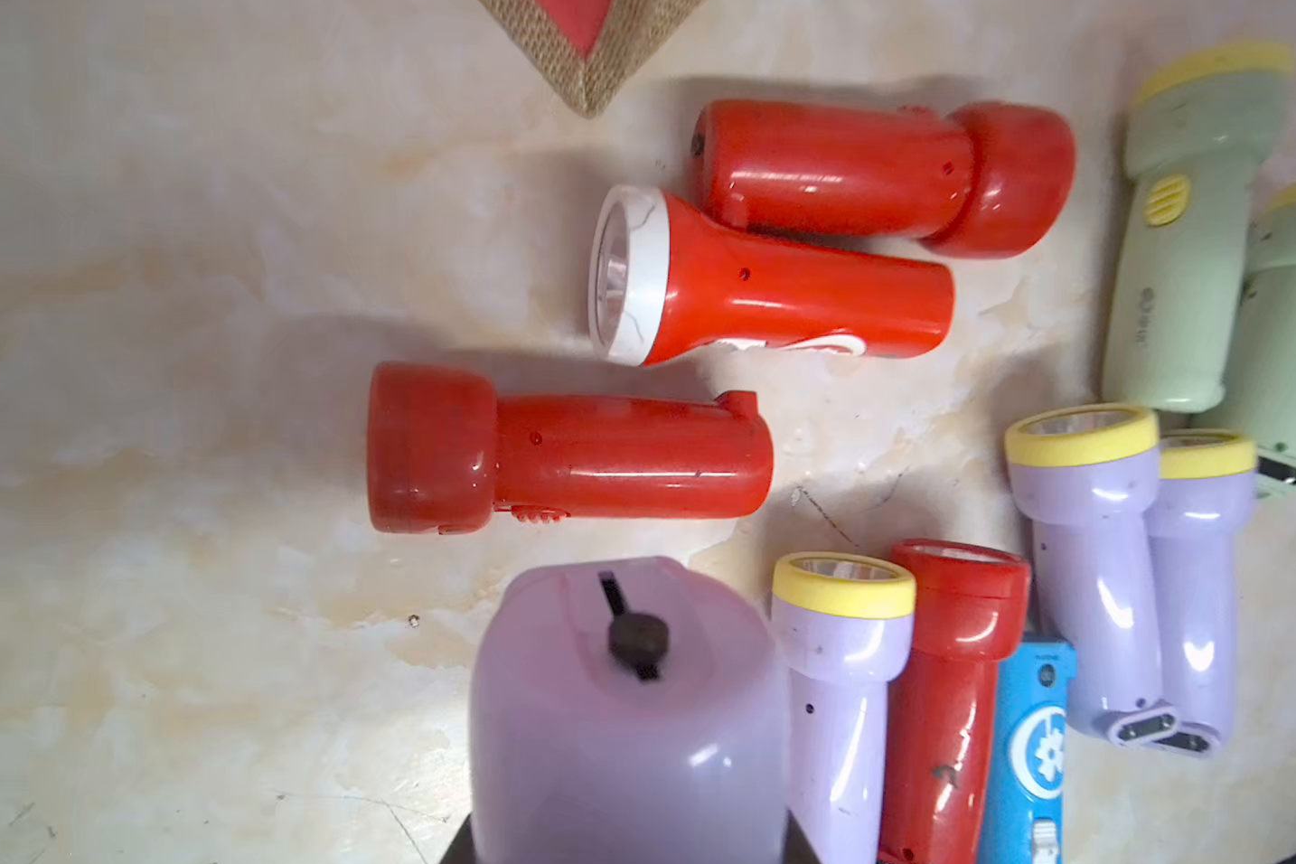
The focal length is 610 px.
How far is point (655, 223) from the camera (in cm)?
16.2
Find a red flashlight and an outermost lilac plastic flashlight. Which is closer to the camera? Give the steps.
Red flashlight: pixel (465, 454), depth ≈ 15.8 cm
Outermost lilac plastic flashlight: pixel (1080, 454), depth ≈ 21.2 cm
Comparison: 15.8 < 21.2
Answer: red flashlight
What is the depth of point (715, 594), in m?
0.073
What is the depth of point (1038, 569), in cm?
24.4
